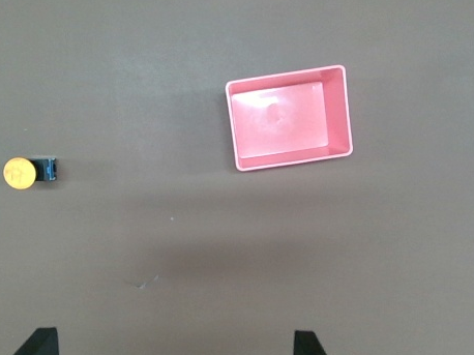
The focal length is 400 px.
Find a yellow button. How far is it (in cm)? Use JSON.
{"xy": [19, 170], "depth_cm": 48.5}
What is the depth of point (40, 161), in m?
0.531
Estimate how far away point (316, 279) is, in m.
0.585
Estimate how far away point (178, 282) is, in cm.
58.6
